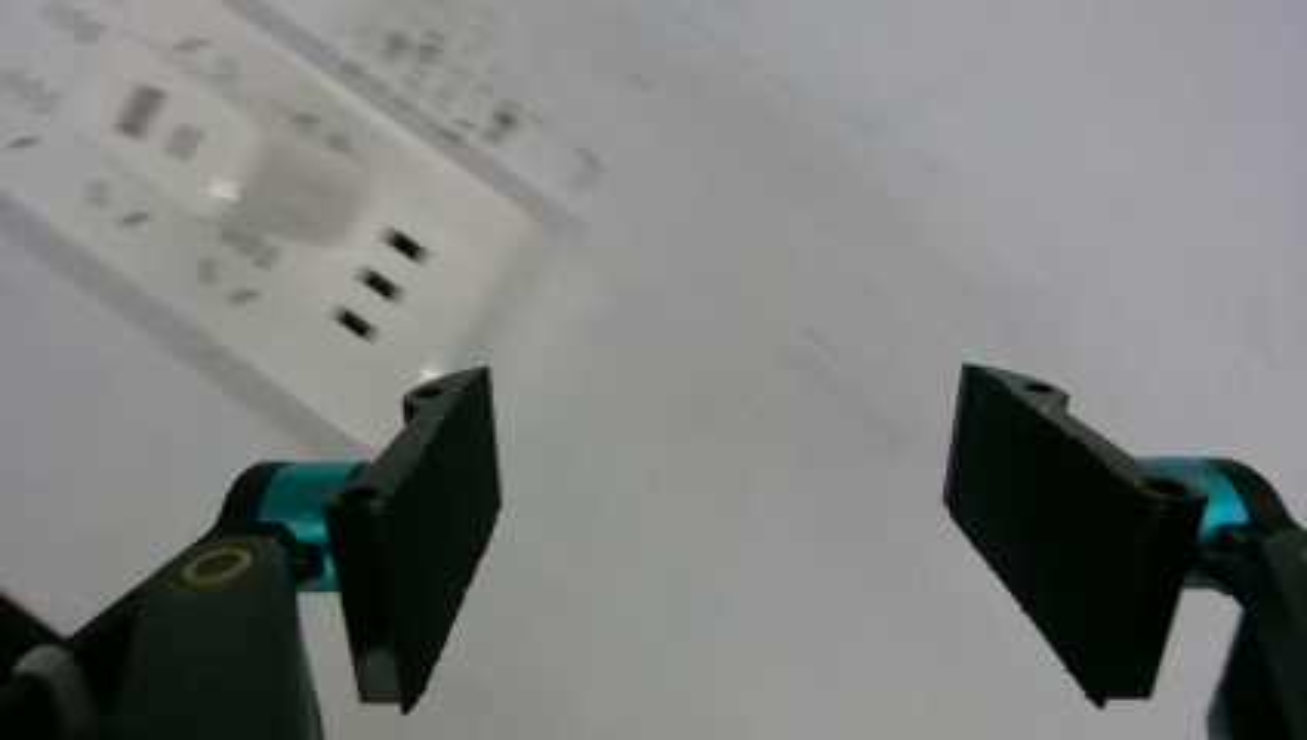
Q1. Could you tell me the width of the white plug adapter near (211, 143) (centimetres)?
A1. 3.8cm

